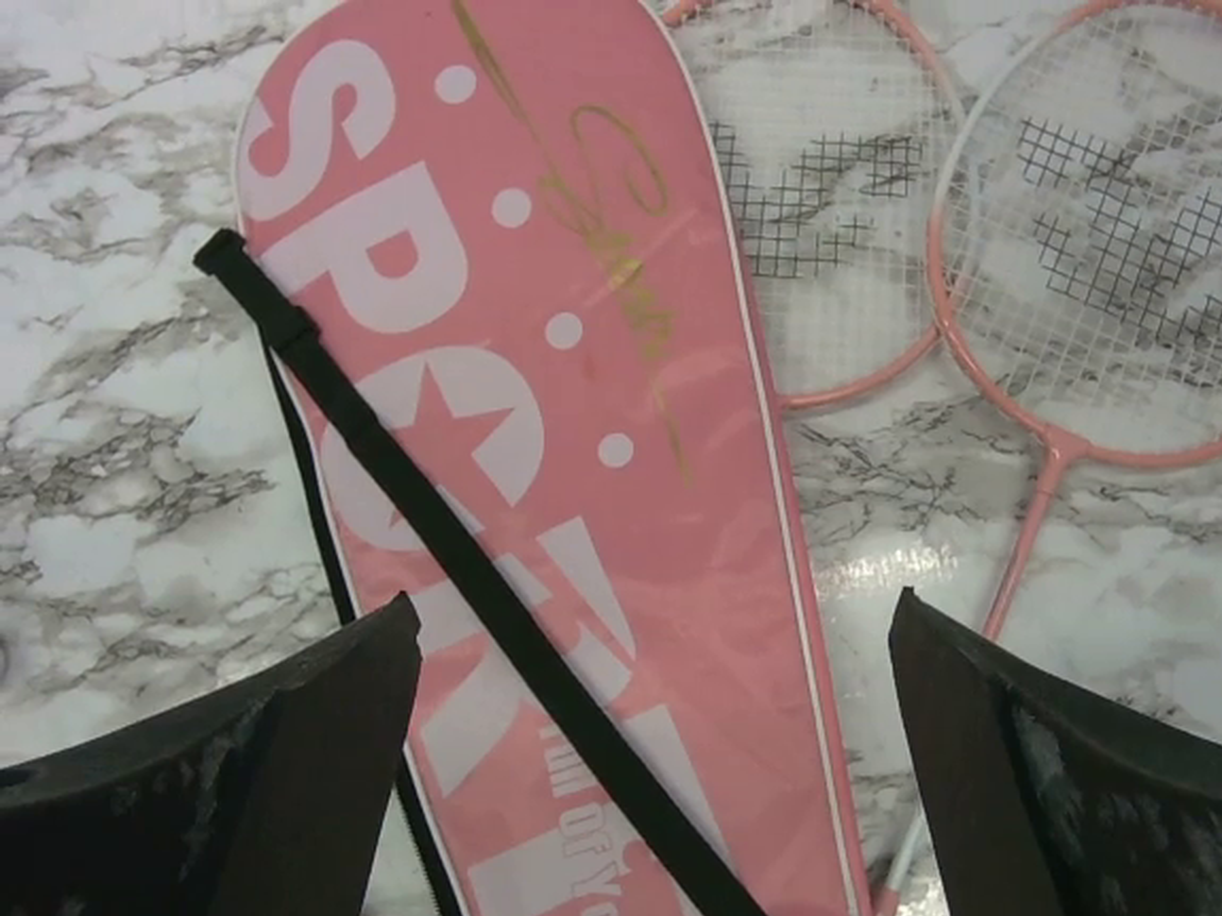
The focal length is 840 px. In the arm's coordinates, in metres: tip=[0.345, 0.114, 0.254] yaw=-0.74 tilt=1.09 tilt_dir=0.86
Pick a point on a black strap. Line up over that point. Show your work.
Black strap: pixel (290, 334)
Going straight down, the gripper lands at: (702, 668)
Gap right in the picture: about -0.193 m
Gap up in the picture: about 0.158 m
Picture right, in the arm's axes = (cos(yaw), sin(yaw)) = (cos(-0.74), sin(-0.74)) = (0.738, -0.674)
Picture up, in the arm's axes = (-sin(yaw), cos(yaw)) = (0.674, 0.738)
Move = gap right * picture right + gap up * picture up = -0.193 * (0.738, -0.674) + 0.158 * (0.674, 0.738) = (-0.036, 0.247) m
Goal = tip + move = (0.345, 0.114) + (-0.036, 0.247) = (0.309, 0.361) m
Distance to move = sqrt((-0.036)^2 + 0.247^2) = 0.250 m
Lined up to begin with (within 0.02 m)? 0.250 >= 0.02, so no
